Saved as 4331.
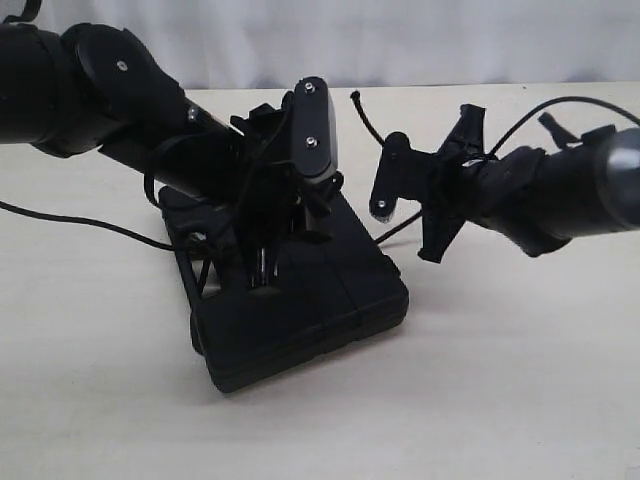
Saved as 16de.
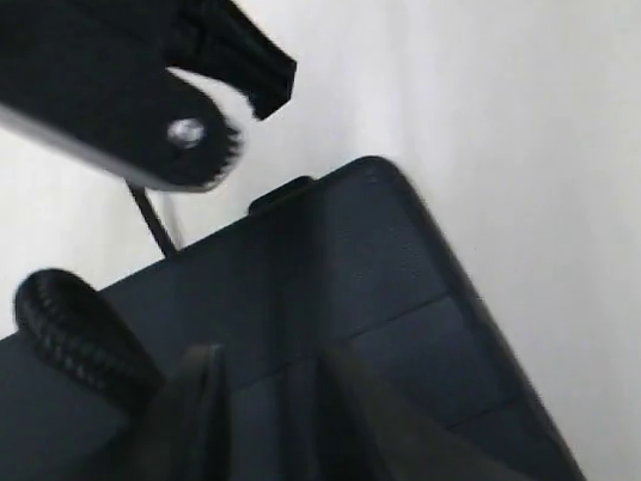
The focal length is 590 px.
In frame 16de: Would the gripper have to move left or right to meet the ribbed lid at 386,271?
right

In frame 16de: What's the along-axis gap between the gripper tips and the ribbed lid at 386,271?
98 mm

